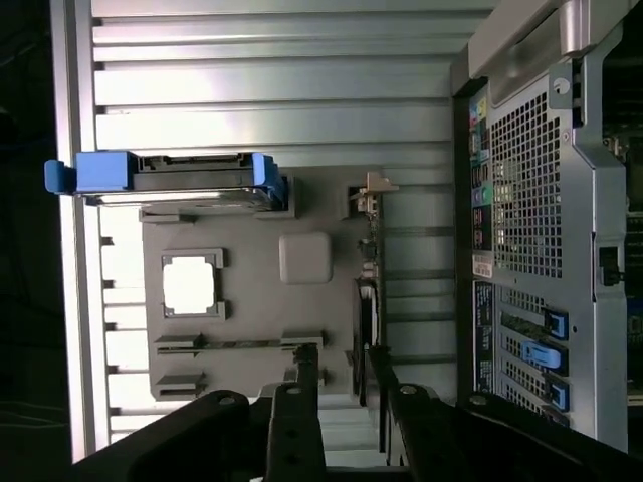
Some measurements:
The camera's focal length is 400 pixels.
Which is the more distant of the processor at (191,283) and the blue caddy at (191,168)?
the processor
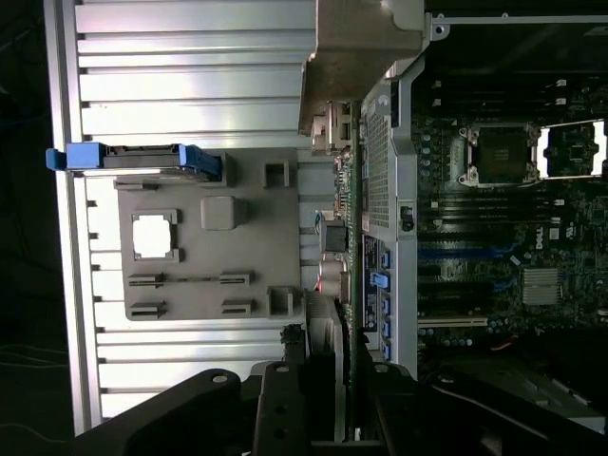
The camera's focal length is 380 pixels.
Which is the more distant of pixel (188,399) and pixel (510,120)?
pixel (510,120)
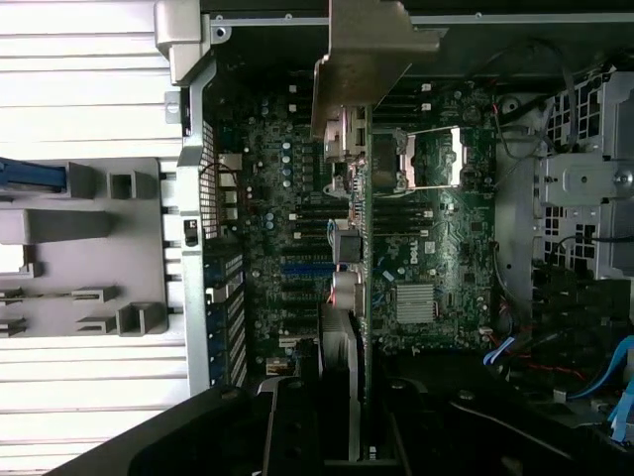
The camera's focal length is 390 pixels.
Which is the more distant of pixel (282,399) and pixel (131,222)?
pixel (131,222)
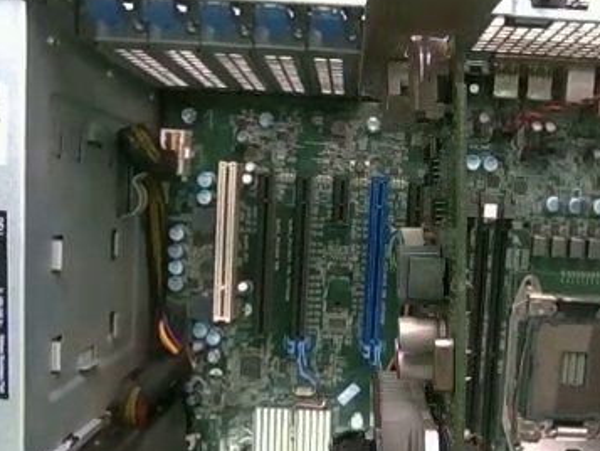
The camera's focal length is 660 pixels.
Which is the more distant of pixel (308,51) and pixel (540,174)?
pixel (540,174)
